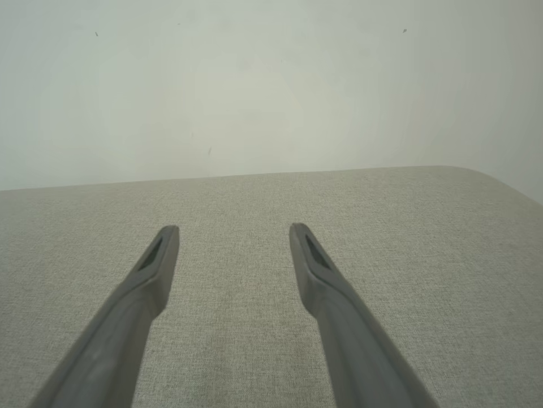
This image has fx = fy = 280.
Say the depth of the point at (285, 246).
28.3 centimeters.

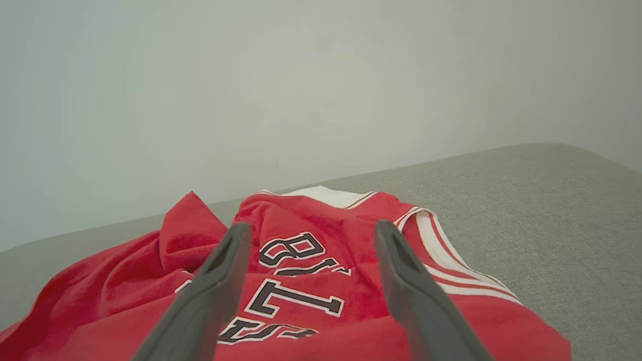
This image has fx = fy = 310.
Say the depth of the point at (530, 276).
22.5 centimeters.

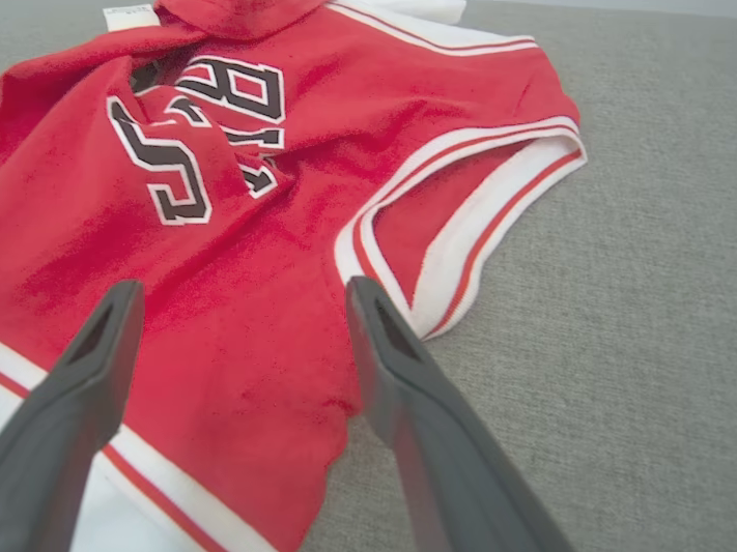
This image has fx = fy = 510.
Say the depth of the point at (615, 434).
18.2 centimeters.

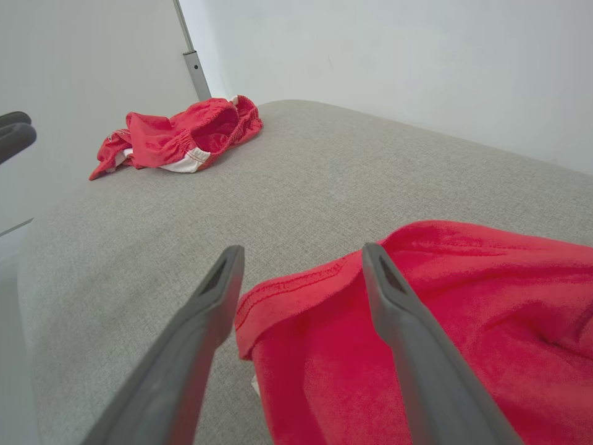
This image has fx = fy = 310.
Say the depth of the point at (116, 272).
28.1 centimeters.

